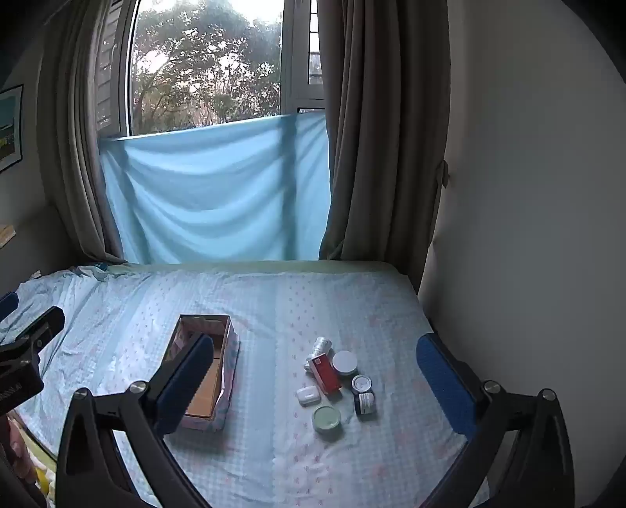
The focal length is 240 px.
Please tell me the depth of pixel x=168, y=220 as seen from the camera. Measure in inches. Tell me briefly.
That's 42.6 inches.

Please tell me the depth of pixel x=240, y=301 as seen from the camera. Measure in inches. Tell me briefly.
That's 32.2 inches.

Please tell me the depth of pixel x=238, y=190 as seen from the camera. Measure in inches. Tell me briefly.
That's 40.9 inches.

